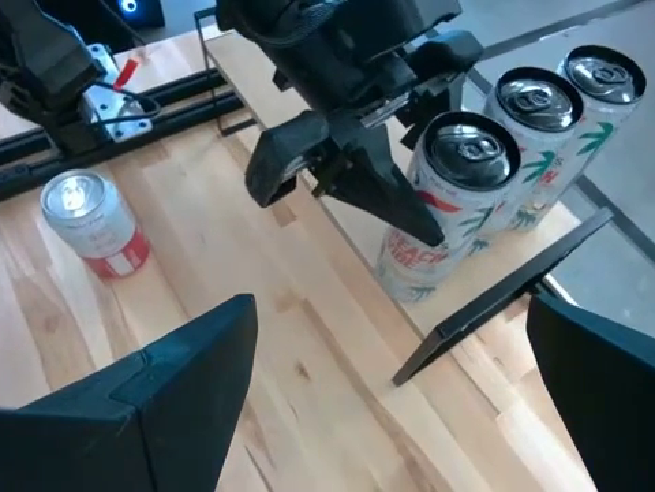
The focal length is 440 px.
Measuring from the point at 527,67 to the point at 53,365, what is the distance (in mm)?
506

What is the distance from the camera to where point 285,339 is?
491 mm

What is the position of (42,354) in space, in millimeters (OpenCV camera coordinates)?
(-289, 111, 475)

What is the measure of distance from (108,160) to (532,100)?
532 mm

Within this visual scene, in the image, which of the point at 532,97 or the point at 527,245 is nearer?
the point at 532,97

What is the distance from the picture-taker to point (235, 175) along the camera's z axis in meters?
0.596

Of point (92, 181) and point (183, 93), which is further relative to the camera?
point (183, 93)

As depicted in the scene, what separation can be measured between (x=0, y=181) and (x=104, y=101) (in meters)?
0.153

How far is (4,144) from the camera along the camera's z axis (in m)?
0.582

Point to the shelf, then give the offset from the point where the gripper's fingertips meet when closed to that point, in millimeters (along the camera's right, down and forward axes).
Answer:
[527,279], offset (138, 8, 231)

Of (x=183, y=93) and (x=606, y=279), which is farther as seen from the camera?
(x=606, y=279)

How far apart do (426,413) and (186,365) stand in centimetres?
43.3

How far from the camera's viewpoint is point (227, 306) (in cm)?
10.0

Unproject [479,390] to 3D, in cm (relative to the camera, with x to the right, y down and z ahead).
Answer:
(16.4, 15.5, 46.9)

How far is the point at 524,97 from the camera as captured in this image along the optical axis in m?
0.260

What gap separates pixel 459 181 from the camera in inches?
9.12

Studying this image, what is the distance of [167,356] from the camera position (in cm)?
7.6

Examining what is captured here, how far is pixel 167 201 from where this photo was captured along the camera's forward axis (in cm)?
57.3
